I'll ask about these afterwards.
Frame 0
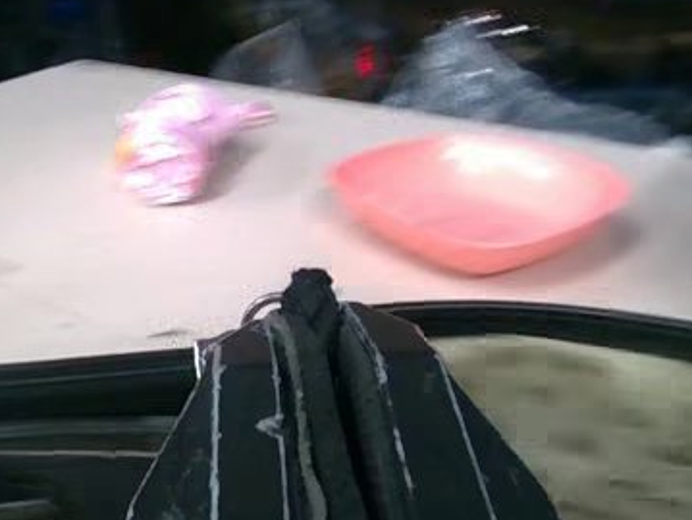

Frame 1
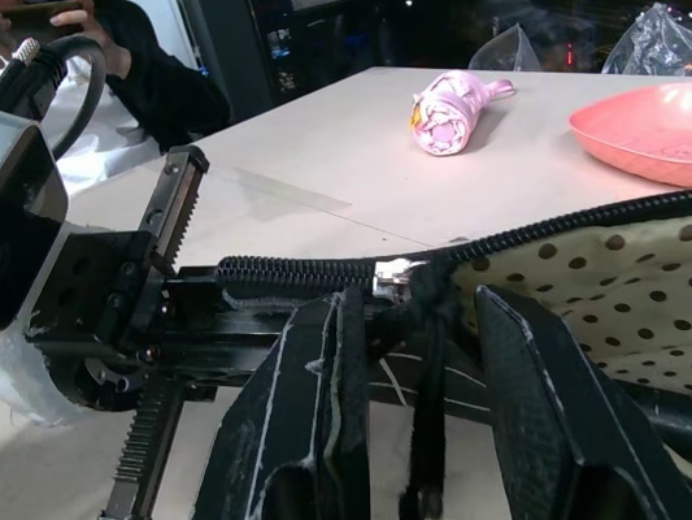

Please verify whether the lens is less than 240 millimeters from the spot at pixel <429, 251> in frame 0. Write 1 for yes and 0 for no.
0

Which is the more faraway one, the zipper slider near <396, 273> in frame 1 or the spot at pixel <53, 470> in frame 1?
the spot at pixel <53, 470> in frame 1

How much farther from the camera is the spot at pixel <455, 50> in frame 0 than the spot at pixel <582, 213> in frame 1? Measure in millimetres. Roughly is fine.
878 millimeters

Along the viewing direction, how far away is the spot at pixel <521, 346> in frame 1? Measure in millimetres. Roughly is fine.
around 74 millimeters

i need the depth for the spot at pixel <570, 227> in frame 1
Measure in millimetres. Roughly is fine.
around 85 millimeters

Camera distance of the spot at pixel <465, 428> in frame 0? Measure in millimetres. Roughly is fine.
around 71 millimeters

